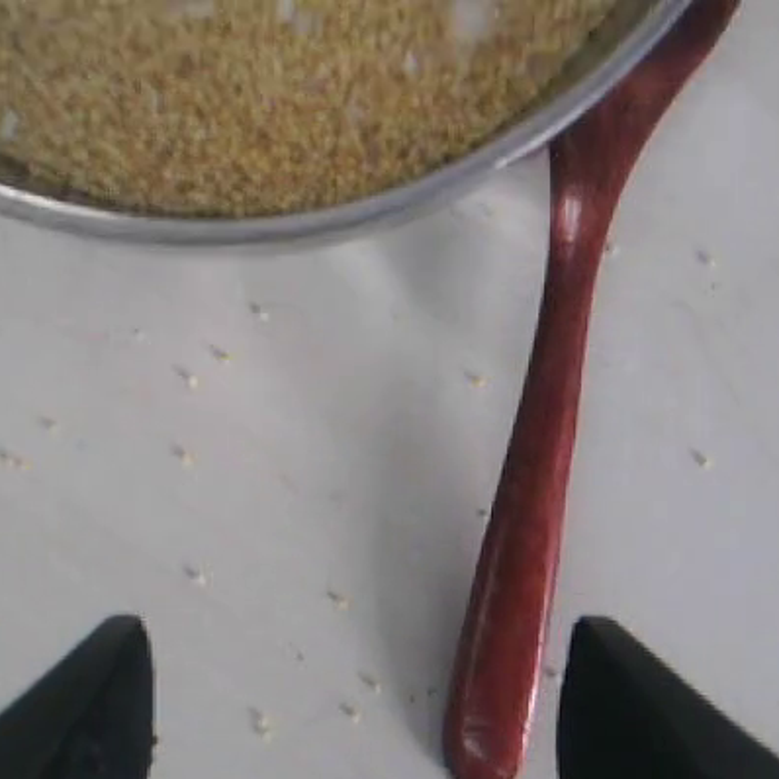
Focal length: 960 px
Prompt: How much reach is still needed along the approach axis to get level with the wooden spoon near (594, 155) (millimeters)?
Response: 71 millimeters more.

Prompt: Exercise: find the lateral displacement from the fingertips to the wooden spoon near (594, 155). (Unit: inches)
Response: Estimate: 1.6 inches to the right.

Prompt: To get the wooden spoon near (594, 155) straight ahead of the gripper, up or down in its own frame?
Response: Move the gripper up.

